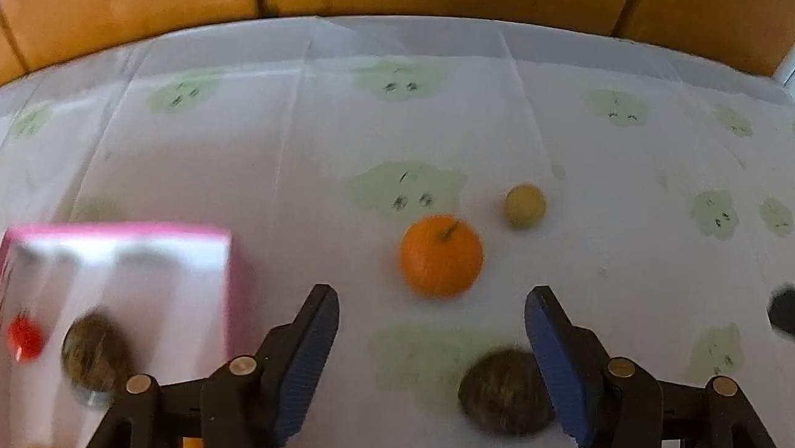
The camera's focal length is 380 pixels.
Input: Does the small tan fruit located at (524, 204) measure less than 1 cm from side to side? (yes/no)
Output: no
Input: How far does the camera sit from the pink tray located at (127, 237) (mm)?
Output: That's 147 mm.
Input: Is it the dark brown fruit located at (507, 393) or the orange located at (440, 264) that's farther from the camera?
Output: That's the orange.
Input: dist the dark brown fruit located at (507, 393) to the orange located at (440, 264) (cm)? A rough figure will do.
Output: Just about 6 cm.
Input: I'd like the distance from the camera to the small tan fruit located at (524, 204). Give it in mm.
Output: Around 199 mm.
